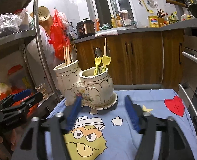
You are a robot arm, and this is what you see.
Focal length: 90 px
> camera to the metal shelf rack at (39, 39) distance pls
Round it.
40 cm.
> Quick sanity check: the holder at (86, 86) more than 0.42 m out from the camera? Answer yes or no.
No.
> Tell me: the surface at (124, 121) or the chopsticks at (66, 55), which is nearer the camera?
The surface at (124, 121).
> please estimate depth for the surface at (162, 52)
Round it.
76 cm.
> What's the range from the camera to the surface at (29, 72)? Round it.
62 cm.
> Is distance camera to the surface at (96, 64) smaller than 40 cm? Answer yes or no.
Yes.
